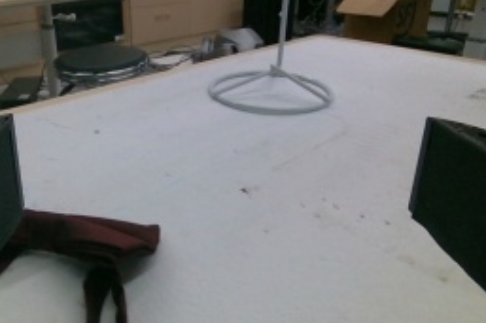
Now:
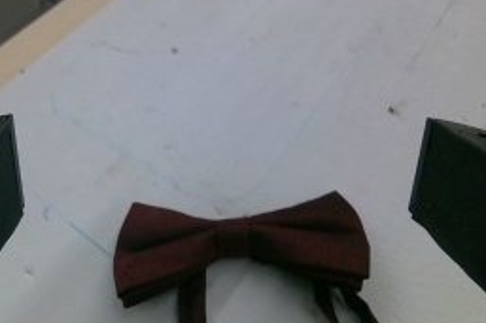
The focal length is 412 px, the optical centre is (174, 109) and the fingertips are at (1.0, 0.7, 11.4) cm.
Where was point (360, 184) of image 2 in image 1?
[185, 229]
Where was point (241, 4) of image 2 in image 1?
[166, 115]
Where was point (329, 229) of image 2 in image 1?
[128, 233]
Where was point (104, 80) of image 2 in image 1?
[31, 139]
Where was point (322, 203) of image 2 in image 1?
[138, 225]
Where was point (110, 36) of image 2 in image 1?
[55, 117]
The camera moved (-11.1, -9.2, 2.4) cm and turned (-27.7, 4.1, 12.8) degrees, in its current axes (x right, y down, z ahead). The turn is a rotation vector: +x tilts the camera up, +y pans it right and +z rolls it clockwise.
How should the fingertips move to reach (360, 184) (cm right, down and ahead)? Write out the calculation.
Match in image 1: (185, 229)
Lens distortion: small
With the camera's turn undone = (185, 229) rotated by (27.7, -4.1, -12.8) degrees = (159, 25)
Shift in x = 159 - 360 = -201 px
Pixels from centre = 159 - 174 = -15 px
Depth = (focal length × move right - pixels from centre × move ahead) / shift = (412 × (-11.1) - (-15) × 2.4) / (-201) = (-4573.2 - (-36)) / (-201) = -4537.2 / (-201) = 22.6 cm
Right of the camera = (x - centre x) × depth / focal length = (360 - 174) × 22.6 / 412 = 10.2 cm
Down from the camera = (y - centre y) × depth / focal length = (184 - 109) × 22.6 / 412 = 4.1 cm
Offset = (right, down, depth) - fingertips = (10.2, 4.1, 22.6) - (1.0, 0.7, 11.4) = (9.2, 3.4, 11.2) cm
Between the fingers? no
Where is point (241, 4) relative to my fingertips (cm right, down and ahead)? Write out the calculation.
Match in image 1: (166, 115)
Lens distortion: small
With the camera's turn undone = (166, 115) rotated by (27.7, -4.1, -12.8) degrees = (111, -93)
Shift in x = 111 - 241 = -130 px
Pixels from centre = 111 - 174 = -63 px
Depth = (focal length × move right - pixels from centre × move ahead) / shift = (412 × (-11.1) - (-63) × 2.4) / (-130) = (-4573.2 - (-151.2)) / (-130) = -4422 / (-130) = 34.0 cm
Right of the camera = (x - centre x) × depth / focal length = (241 - 174) × 34.0 / 412 = 5.5 cm
Down from the camera = (y - centre y) × depth / focal length = (4 - 109) × 34.0 / 412 = -8.7 cm
Offset = (right, down, depth) - fingertips = (5.5, -8.7, 34.0) - (1.0, 0.7, 11.4) = (4.5, -9.4, 22.6) cm
Between the fingers? no
